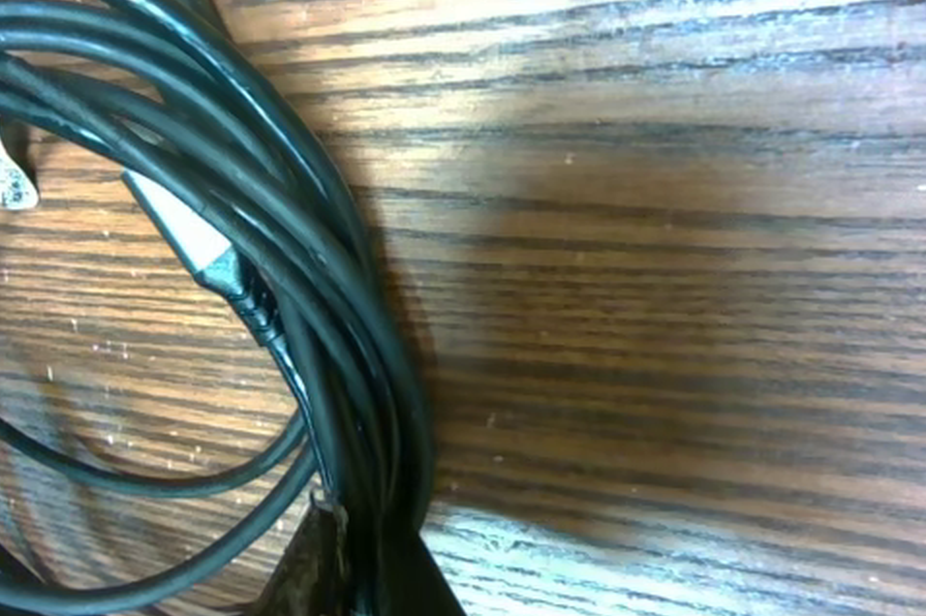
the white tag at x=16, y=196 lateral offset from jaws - left by 7.2 cm
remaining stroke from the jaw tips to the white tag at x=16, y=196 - 5.1 cm
